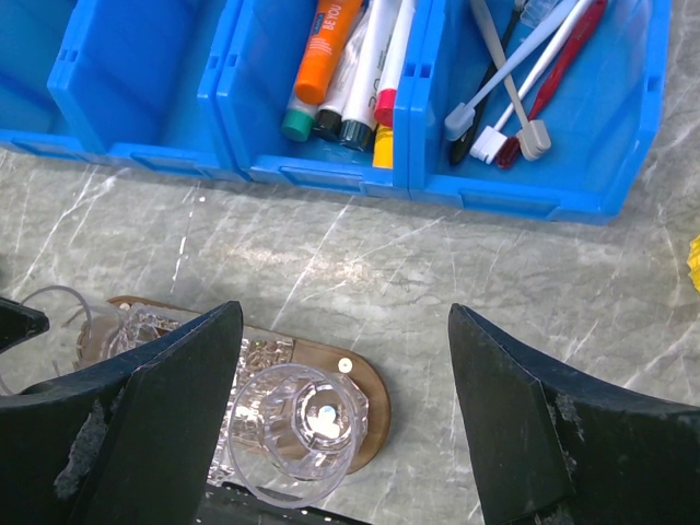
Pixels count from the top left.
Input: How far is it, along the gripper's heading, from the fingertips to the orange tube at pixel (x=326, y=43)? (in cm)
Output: 32.2
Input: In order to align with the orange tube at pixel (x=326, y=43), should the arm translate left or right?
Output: left
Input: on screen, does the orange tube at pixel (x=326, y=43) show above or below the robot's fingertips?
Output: above
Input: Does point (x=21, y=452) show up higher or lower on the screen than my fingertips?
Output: lower
